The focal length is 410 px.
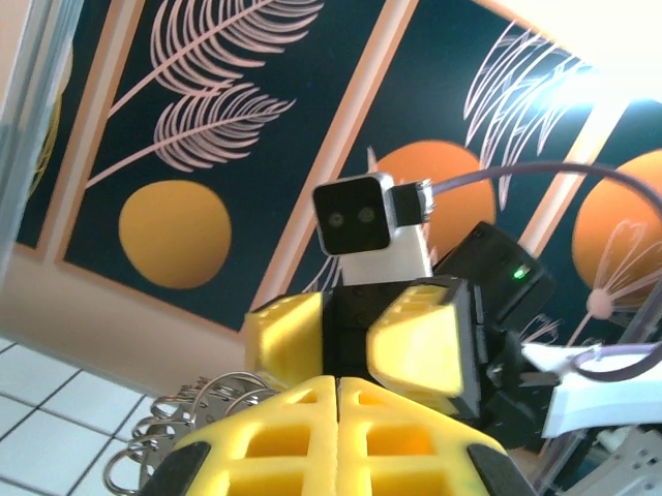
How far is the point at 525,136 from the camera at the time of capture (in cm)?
61.8

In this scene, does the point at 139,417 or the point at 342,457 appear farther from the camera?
the point at 139,417

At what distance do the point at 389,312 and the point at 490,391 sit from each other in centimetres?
16.1

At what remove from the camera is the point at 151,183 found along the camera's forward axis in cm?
63.0

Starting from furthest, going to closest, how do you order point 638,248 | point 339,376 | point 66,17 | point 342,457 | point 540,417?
1. point 638,248
2. point 66,17
3. point 540,417
4. point 339,376
5. point 342,457

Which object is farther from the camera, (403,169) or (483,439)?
(403,169)

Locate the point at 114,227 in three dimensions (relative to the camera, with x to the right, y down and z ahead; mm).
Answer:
(-341, -36, 645)

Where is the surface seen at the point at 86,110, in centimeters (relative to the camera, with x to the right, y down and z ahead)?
(-36.0, -20.9, 60.2)

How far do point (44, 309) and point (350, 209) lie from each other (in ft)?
2.20

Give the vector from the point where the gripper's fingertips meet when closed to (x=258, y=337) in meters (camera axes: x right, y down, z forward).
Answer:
(-0.029, 0.000, 0.068)

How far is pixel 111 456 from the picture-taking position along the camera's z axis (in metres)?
0.50

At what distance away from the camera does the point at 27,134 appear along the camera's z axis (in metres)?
0.59

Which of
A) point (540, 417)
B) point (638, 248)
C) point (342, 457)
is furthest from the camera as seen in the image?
point (638, 248)

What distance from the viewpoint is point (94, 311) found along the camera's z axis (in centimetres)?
67.5

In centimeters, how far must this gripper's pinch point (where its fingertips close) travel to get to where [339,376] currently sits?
13.1

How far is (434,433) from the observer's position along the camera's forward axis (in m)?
0.07

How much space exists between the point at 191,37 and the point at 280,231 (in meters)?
0.31

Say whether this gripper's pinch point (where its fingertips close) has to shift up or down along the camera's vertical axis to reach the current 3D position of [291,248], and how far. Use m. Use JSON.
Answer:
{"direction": "up", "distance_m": 0.037}

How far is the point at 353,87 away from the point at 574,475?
74.3cm

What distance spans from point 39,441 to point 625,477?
0.63 metres

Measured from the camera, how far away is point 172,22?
1.889 ft

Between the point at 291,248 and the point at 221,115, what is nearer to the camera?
the point at 221,115

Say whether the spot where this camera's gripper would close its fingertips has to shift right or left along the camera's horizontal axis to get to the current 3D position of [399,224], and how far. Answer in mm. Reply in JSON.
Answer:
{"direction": "right", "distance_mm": 38}

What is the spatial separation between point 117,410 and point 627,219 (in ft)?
2.71

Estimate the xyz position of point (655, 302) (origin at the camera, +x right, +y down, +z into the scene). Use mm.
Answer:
(533, 85, 661)

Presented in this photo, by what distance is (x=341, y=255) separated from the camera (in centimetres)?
23.6

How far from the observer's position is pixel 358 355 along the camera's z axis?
222 mm
